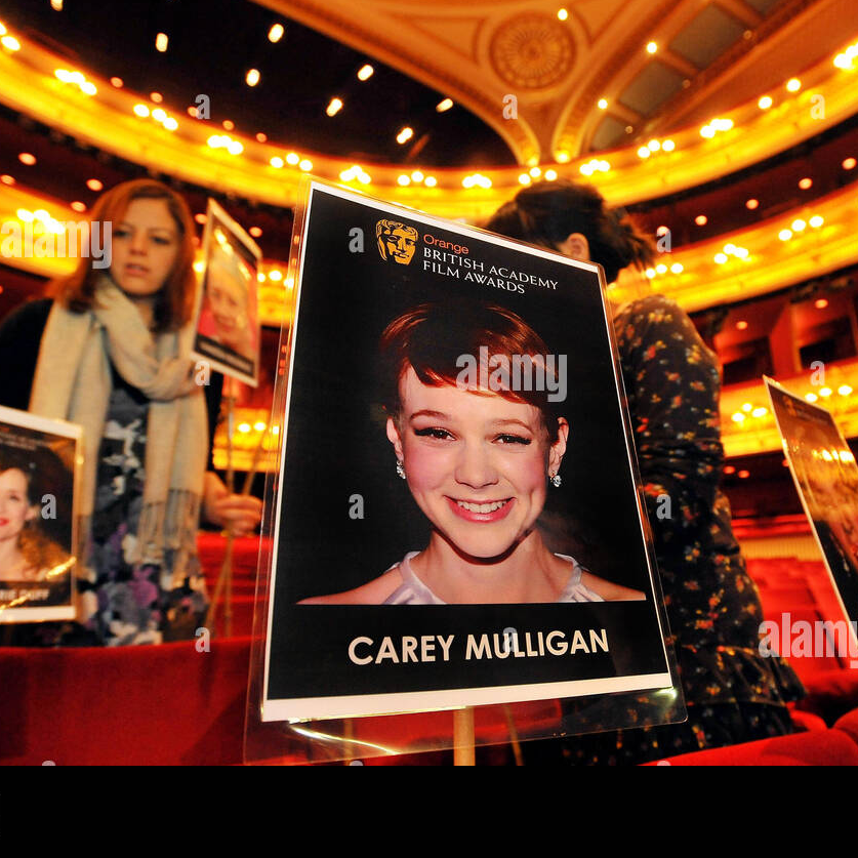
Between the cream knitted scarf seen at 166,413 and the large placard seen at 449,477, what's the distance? Measured in 3D, the distance from the cream knitted scarf seen at 166,413 to the large placard seen at 449,477 is 36.8 inches.
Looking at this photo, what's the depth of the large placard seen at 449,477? The depth of the large placard seen at 449,477 is 23.5 inches.
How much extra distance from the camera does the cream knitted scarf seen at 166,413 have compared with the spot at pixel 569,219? The camera's distance to the cream knitted scarf seen at 166,413 is greater than its distance to the spot at pixel 569,219 by 9.5 inches.
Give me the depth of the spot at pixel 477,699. The distance between the camera and the spot at pixel 477,699 comes out to 21.4 inches.
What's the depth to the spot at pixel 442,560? The camera is separated from the spot at pixel 442,560 by 22.7 inches.
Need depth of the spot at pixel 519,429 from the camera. The scene depth at the spot at pixel 519,429 is 25.2 inches.
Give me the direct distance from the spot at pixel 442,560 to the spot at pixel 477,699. The segment joining the spot at pixel 442,560 and the spot at pixel 477,699 has a length of 4.2 inches.
